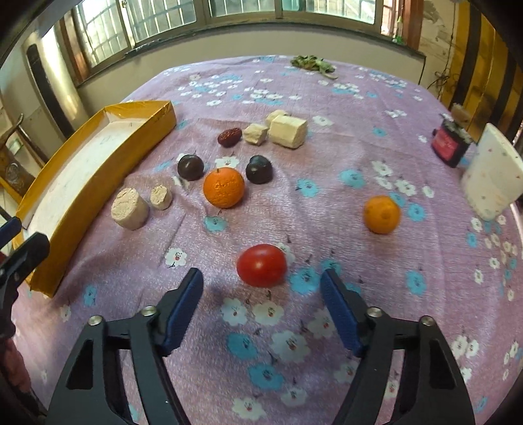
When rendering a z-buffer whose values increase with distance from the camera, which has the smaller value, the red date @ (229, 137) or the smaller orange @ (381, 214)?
the smaller orange
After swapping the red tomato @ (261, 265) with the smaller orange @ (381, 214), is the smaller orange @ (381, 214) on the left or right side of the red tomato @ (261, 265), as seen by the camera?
left
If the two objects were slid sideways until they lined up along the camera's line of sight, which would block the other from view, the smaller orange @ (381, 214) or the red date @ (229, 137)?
the smaller orange
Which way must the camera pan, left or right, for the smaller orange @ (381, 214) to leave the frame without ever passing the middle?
left
